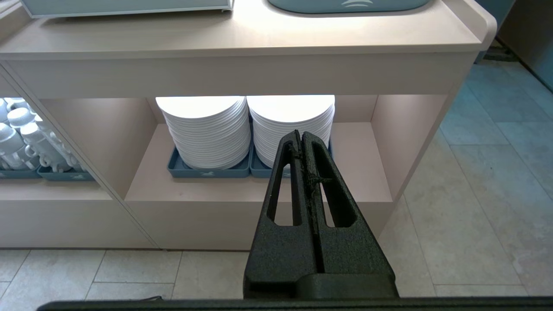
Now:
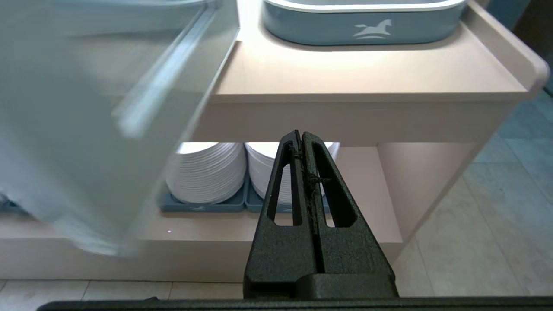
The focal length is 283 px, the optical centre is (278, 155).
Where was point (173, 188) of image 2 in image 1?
[183, 154]
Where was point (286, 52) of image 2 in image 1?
[285, 18]
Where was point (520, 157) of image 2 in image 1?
[510, 138]
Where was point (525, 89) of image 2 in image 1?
[480, 41]
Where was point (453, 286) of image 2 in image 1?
[444, 254]
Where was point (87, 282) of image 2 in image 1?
[104, 251]
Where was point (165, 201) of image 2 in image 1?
[176, 167]
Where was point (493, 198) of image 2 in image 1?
[483, 175]
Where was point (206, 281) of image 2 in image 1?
[213, 249]
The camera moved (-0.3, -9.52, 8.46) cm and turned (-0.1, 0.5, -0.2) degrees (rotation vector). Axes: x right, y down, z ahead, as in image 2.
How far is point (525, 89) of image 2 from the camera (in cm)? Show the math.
Match in image 1: (480, 41)
Lens distortion: small
Without the rotation = (480, 41) rotated by (0.1, -0.5, 0.2) degrees = (477, 42)
Shift in x = 477 - 525 = -48 px
Pixels from centre = 477 - 278 = 199 px
Depth = (focal length * move right - pixels from centre * move ahead) / shift = (283 * (-0.3) - 199 * 8.46) / (-48) = (-84.9 - 1683.54) / (-48) = -1768.44 / (-48) = 36.8 cm
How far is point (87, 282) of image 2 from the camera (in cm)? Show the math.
Match in image 1: (104, 251)
Lens distortion: small
Without the rotation = (104, 251) rotated by (0.1, -0.5, 0.2) degrees = (100, 250)
Shift in y = 250 - 282 = -32 px
Pixels from centre = 250 - 155 = 95 px
Depth = (focal length * move down - pixels from centre * move ahead) / shift = (283 * (-9.52) - 95 * 8.46) / (-32) = (-2694.16 - 803.7) / (-32) = -3497.86 / (-32) = 109.3 cm
